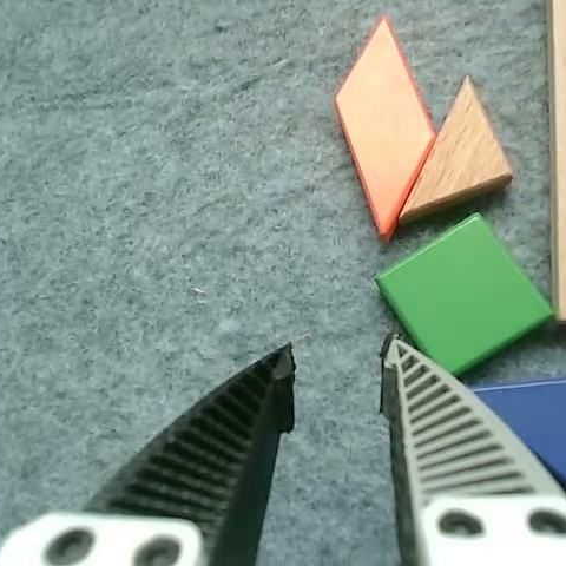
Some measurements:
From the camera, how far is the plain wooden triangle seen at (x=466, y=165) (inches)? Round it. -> ~6 inches
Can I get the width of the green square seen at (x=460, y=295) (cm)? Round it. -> ~3 centimetres
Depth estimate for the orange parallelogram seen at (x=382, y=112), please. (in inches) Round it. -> ~6 inches
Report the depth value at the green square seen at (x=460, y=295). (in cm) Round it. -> ~15 centimetres
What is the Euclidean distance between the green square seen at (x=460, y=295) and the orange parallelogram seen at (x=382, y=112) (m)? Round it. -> ~0.06 metres
